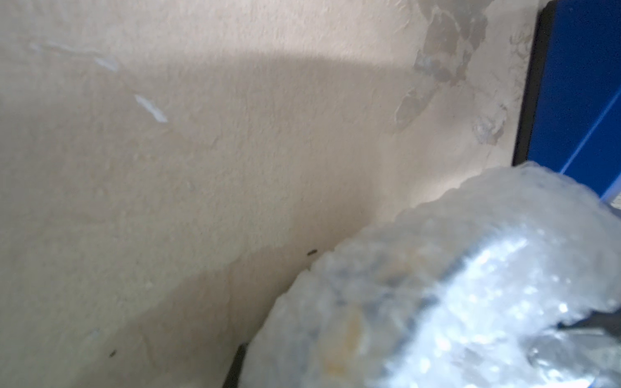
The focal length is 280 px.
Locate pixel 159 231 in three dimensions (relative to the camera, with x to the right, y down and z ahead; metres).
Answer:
(-0.043, 0.010, 0.075)

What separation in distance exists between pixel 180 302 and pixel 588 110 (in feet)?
0.88

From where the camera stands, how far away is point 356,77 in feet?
0.36

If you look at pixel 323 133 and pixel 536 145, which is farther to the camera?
pixel 536 145

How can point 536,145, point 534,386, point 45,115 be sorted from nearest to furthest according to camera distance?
point 45,115 → point 534,386 → point 536,145

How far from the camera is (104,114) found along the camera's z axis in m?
0.06

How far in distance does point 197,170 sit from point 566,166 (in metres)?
0.26

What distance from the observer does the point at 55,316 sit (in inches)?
2.55

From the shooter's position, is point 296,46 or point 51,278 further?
point 296,46

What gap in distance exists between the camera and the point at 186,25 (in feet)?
0.22

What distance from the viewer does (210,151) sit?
0.08 meters

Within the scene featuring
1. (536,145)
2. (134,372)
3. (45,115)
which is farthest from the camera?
(536,145)

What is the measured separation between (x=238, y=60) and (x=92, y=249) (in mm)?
63

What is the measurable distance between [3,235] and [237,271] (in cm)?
6.0

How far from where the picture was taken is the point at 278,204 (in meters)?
0.10

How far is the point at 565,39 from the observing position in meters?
0.20

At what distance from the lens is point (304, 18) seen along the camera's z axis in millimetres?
89

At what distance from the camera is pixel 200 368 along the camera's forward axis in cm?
9.4

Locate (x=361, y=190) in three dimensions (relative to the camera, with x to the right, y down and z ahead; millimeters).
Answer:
(21, -2, 124)

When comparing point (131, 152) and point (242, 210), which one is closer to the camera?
point (131, 152)

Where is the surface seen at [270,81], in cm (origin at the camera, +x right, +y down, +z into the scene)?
(-1.3, -3.4, 8.6)

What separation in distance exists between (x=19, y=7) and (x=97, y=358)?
0.08 meters
